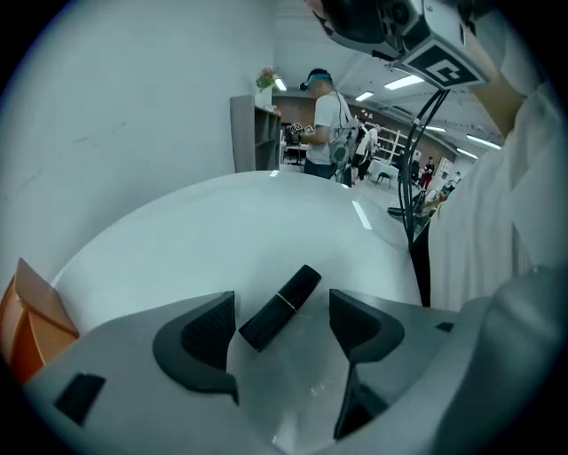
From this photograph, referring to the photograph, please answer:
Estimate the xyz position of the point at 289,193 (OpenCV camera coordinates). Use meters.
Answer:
(0.013, -0.068, 0.255)

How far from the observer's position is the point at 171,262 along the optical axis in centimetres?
11.9

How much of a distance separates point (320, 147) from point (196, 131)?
2.968ft

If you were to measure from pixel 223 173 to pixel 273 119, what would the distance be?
71.3cm

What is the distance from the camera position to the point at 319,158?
102.0 cm

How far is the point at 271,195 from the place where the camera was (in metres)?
0.24

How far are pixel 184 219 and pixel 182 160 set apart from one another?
36.2 cm

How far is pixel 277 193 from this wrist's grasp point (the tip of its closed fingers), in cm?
18.7

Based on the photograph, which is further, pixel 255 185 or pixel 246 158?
pixel 246 158

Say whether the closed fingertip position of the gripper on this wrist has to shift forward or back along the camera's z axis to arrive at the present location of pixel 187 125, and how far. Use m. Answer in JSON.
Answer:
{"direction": "forward", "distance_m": 0.231}

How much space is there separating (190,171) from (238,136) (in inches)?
14.38

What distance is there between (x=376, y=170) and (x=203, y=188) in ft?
11.66

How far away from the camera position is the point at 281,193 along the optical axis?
253 mm

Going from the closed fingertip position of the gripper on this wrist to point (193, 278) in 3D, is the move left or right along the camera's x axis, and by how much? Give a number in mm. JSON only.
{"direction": "left", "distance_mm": 95}

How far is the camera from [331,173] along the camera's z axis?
108.8cm

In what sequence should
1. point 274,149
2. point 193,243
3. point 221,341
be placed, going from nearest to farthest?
point 221,341 < point 193,243 < point 274,149

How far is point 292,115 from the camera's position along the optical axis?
3.49 meters

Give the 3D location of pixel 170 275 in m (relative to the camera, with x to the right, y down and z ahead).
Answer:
(-0.115, 0.048, 0.109)

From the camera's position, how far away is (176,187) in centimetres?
37.5

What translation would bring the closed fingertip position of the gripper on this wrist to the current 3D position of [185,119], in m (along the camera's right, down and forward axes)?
(-0.344, -0.426, 0.209)

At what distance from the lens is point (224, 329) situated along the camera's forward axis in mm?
66

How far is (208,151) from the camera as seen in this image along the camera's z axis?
491mm

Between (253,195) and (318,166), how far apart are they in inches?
39.70

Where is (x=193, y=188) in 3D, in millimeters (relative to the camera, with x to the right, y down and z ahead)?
(-193, -85, 249)

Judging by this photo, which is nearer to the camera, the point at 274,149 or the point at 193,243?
the point at 193,243

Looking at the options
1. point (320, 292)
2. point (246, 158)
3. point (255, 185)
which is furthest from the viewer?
point (246, 158)

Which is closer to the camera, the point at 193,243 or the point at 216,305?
the point at 216,305
